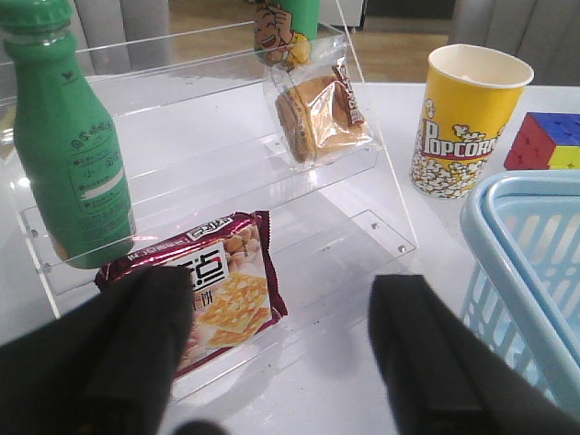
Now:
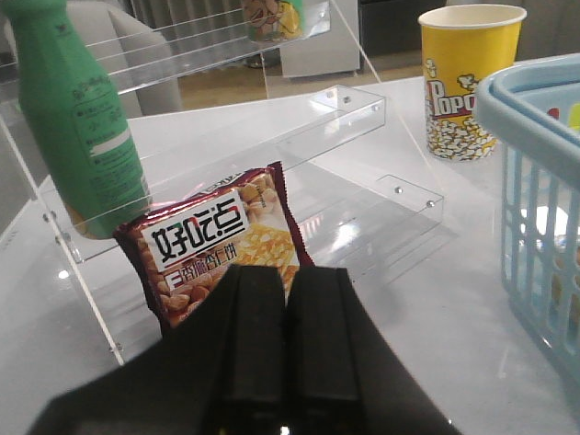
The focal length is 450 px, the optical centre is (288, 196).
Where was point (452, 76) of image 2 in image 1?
[448, 123]
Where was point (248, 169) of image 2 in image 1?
[237, 213]
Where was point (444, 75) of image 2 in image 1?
[440, 119]
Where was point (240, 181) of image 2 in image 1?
[226, 230]
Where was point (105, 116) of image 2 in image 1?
[101, 162]
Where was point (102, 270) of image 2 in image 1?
hidden
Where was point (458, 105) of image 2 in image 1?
[448, 149]
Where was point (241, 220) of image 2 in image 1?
[222, 269]
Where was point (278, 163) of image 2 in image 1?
[267, 212]
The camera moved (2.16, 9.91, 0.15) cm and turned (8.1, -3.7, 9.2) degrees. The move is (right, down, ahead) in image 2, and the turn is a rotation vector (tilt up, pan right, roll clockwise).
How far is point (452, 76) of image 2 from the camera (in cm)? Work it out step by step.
Same point in image 1: (448, 123)
Lens distortion: small
With the camera's turn undone = (448, 123) rotated by (-8.1, 3.7, -9.2) degrees = (470, 159)
Parallax in y = 159 - 76 = 83 px
Pixels from centre = 159 - 196 = -37 px
Depth = (focal length * move down - pixels from centre * move ahead) / parallax = (450 * 9.91 - (-37) * 0.15) / 83 = (4459.5 - (-5.55)) / 83 = 4465.05 / 83 = 53.8 cm
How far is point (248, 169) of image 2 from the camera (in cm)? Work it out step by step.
Same point in image 1: (237, 213)
Lens distortion: small
With the camera's turn undone = (237, 213) rotated by (-8.1, 3.7, -9.2) degrees = (274, 283)
Parallax in y = 283 - 169 = 114 px
Pixels from centre = 283 - 196 = 87 px
Depth = (focal length * move down - pixels from centre * move ahead) / parallax = (450 * 9.91 - 87 * 0.15) / 114 = (4459.5 - 13.05) / 114 = 4446.45 / 114 = 39.0 cm
